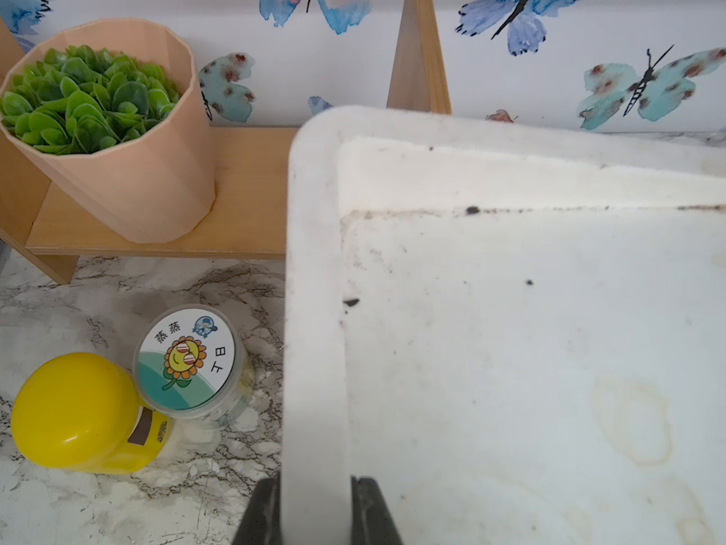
What's the z-distance of the round jar at (x=190, y=368) from the camera? 285 millimetres
fingertips to the yellow-capped container at (x=81, y=414), forward component along the tool axis only? 120 millimetres
Does the end effector need a leftward or rightward shift to align with the round jar at (x=190, y=368)? Left
Left or right: where is the yellow-capped container at (x=81, y=414) relative to the jaws? Left
